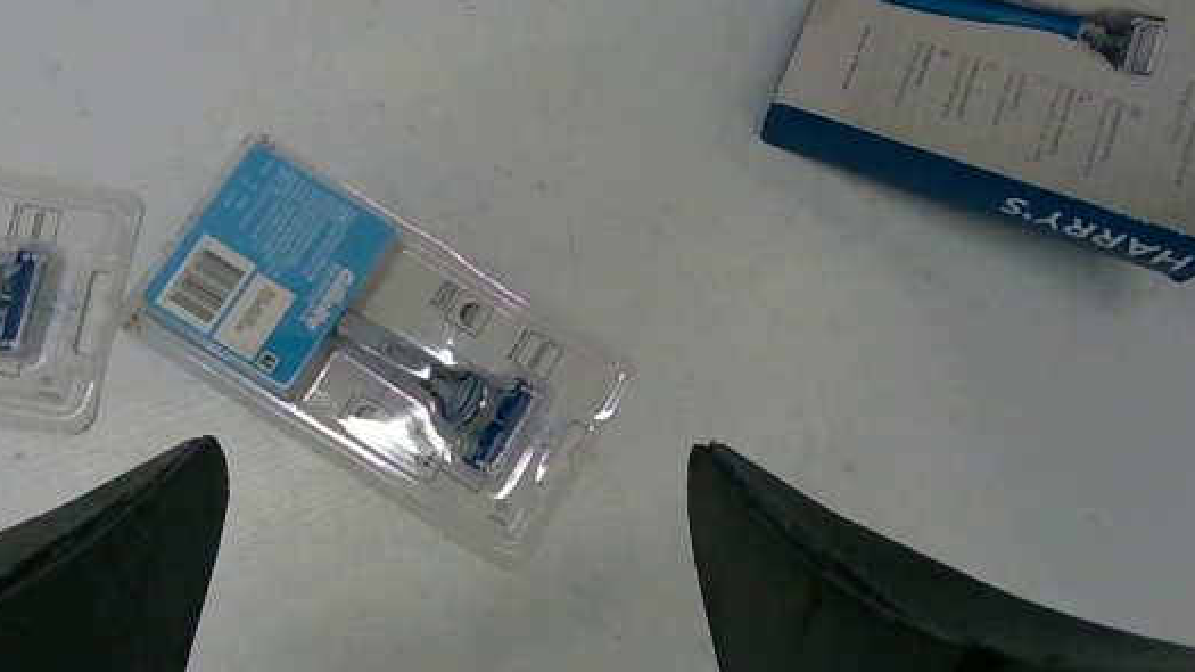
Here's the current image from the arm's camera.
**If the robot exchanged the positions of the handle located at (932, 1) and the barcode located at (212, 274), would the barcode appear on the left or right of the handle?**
right

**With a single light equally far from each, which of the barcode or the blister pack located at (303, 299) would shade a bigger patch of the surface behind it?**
the blister pack

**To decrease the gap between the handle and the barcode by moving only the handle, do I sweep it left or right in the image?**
left

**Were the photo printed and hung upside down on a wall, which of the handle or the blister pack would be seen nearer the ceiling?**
the blister pack

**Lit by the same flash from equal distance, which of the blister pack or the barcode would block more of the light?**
the blister pack

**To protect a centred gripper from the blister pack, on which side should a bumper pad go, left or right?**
left

